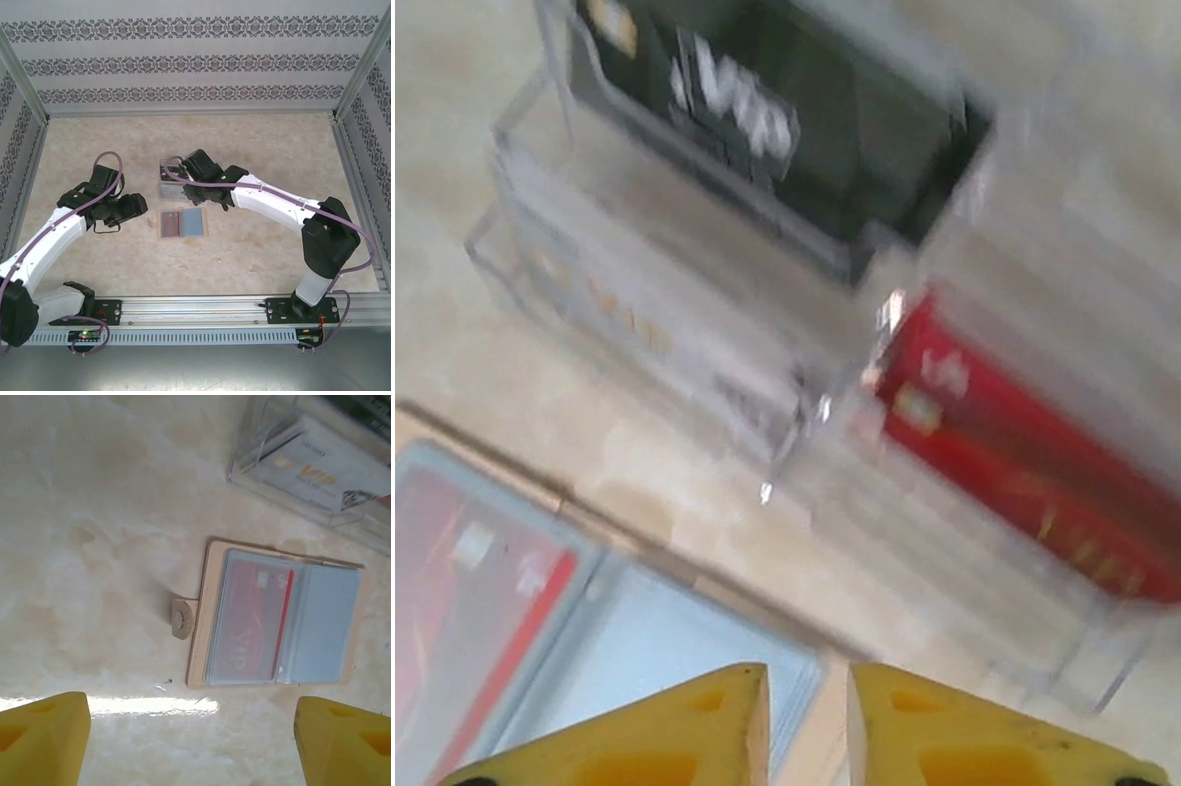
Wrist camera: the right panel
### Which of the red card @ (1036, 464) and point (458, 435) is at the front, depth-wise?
the red card @ (1036, 464)

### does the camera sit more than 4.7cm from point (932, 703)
yes

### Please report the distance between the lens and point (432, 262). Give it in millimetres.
225mm

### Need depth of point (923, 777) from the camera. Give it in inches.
2.5in

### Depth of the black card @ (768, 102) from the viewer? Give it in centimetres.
15.1cm

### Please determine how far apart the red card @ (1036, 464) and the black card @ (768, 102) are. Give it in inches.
3.6in

